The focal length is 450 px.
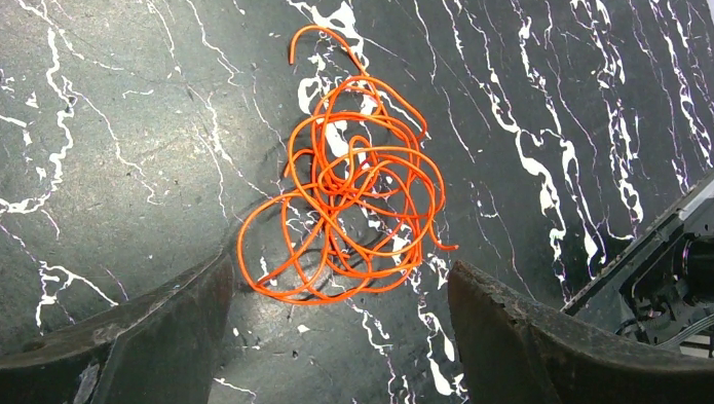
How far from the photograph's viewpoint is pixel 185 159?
205 millimetres

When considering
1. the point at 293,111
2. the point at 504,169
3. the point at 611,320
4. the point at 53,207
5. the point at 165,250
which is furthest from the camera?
the point at 611,320

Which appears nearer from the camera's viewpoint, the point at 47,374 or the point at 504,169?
the point at 47,374

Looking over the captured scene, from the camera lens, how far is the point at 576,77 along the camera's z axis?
373mm

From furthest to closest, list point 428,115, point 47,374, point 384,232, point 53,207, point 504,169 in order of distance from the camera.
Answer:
1. point 504,169
2. point 428,115
3. point 384,232
4. point 53,207
5. point 47,374

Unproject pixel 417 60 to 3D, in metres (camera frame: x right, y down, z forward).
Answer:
(0.038, -0.090, 0.286)

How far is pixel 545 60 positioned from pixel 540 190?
0.345ft

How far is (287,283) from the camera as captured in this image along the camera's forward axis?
22.3cm

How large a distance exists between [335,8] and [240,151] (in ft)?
0.34

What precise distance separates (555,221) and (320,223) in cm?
19.9

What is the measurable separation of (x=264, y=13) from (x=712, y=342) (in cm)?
49.8

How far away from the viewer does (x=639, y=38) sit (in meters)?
0.43

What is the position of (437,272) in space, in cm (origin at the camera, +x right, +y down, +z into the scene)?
(4.9, 4.4, 27.4)

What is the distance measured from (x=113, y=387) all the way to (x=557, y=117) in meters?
0.36

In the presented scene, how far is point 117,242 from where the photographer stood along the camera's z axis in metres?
0.19

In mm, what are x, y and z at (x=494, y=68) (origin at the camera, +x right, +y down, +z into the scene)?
(98, -95, 322)

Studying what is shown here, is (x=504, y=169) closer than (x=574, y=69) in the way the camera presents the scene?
Yes

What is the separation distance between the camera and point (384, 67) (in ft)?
0.89

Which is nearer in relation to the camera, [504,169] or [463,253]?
[463,253]

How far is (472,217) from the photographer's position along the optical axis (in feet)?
0.97

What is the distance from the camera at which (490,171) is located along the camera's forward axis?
308mm

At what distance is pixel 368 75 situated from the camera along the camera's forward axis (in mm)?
264
